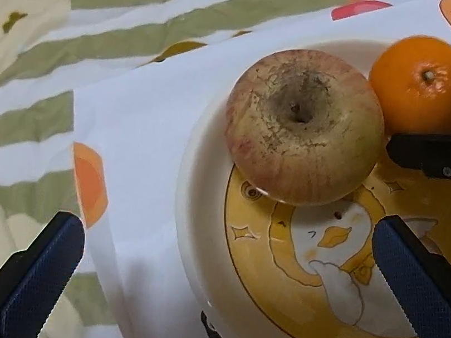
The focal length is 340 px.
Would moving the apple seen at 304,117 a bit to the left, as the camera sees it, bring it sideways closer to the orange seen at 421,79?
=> no
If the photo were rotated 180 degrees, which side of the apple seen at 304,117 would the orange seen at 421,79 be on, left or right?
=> left
